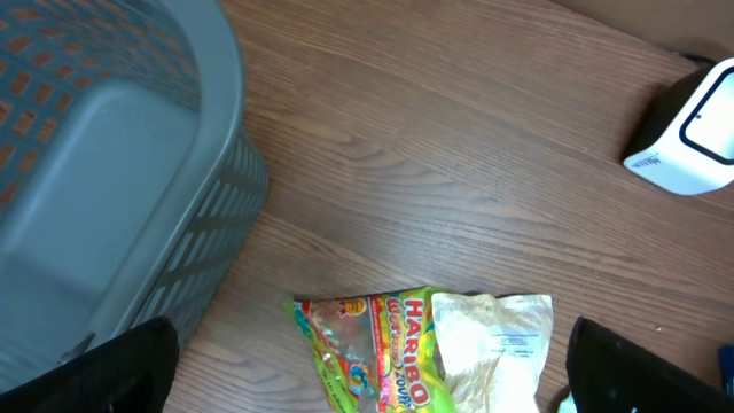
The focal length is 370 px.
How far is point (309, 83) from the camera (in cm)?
44.5
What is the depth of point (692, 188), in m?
0.416
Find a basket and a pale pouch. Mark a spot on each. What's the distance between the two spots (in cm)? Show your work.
Basket: at (133, 178), depth ≈ 42.5 cm
Pale pouch: at (493, 332), depth ≈ 38.2 cm
Gap across the image ≈ 43.0 cm
Depth gap = 42.5 − 38.2 = 4.3 cm
Total distance = √(gap across the image² + depth gap²) = √(43.0² + 4.3²) = 43.2 cm
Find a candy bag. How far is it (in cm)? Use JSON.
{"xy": [371, 333], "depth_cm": 38.9}
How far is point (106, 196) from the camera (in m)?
0.423
